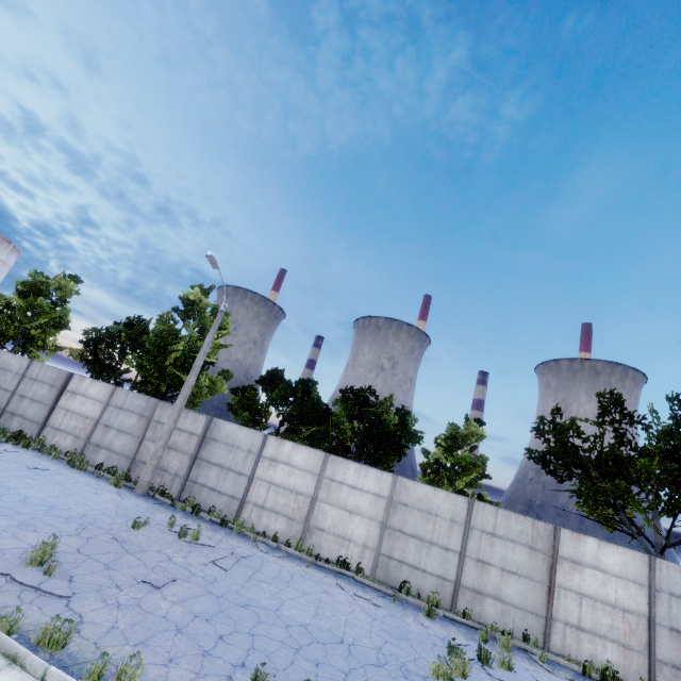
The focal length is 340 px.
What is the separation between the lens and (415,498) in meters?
13.1

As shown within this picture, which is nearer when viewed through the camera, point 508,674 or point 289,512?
point 508,674

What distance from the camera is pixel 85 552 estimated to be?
7953 mm

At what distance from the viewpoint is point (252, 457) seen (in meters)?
14.9

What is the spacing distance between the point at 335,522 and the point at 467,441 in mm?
8146

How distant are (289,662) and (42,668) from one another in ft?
12.8

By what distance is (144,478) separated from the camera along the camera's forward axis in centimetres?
1392

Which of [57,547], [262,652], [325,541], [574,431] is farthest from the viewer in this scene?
[574,431]

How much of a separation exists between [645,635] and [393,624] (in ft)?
27.5

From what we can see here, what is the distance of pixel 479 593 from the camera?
11781 mm

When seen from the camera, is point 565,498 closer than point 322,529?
No

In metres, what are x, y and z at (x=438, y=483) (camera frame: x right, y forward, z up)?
(5.13, 17.73, -7.45)

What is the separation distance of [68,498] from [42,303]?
60.5 feet

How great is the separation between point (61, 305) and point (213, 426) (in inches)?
750

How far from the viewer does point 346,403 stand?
20.0 meters

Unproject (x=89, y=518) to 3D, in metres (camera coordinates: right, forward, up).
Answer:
(-7.33, 9.96, -5.21)

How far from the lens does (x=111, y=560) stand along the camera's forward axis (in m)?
7.98

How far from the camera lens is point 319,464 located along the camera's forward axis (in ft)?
46.9

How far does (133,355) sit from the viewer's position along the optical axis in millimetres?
17938

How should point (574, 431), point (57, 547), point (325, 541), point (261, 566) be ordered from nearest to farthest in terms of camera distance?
1. point (57, 547)
2. point (261, 566)
3. point (325, 541)
4. point (574, 431)

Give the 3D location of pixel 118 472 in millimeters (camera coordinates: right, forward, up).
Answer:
(-9875, 15156, -5897)

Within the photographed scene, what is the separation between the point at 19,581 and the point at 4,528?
8.92 ft

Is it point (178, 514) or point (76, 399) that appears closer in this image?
point (178, 514)
